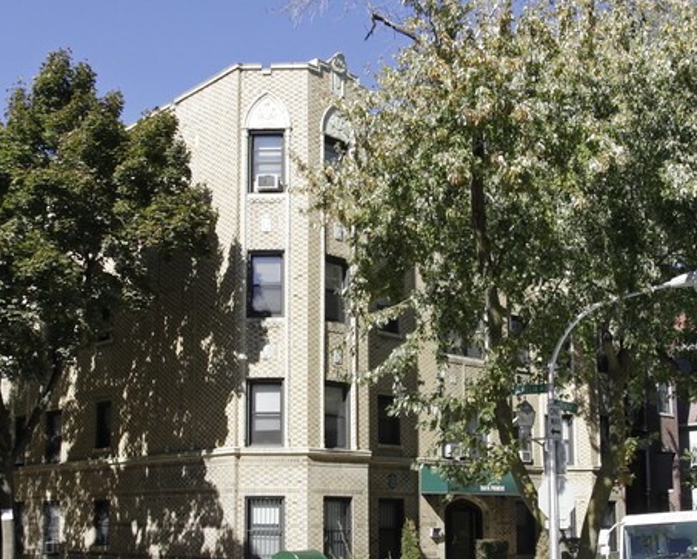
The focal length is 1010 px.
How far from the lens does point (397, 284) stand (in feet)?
69.0

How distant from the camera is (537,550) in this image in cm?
2989

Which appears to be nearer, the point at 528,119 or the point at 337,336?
the point at 528,119

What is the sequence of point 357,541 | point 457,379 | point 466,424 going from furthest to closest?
point 457,379
point 357,541
point 466,424

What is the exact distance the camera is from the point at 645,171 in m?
18.5

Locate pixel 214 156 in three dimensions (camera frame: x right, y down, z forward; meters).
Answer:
(-3.46, -3.16, 25.88)

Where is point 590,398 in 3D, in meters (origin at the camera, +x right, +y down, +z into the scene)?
(7.79, 3.89, 33.63)

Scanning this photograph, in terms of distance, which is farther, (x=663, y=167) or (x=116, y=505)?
(x=116, y=505)

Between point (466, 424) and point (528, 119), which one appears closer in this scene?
point (528, 119)

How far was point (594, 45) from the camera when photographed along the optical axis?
18.2 m

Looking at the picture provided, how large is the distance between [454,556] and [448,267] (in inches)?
472

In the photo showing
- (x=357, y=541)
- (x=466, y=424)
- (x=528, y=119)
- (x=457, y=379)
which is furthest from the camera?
(x=457, y=379)

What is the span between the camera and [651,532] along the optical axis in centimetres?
1654

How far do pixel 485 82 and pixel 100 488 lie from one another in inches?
650

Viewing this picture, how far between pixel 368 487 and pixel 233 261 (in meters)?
6.59

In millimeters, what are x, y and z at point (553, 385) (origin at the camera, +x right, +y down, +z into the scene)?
(3667, 1937, 18632)

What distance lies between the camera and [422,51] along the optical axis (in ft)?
60.8

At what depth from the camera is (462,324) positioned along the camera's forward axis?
20.3 meters

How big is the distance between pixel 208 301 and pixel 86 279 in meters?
4.07

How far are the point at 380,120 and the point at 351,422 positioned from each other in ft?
29.0

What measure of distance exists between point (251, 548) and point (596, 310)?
10252 mm

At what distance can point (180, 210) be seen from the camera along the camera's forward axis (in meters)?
22.3

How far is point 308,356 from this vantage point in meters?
24.3
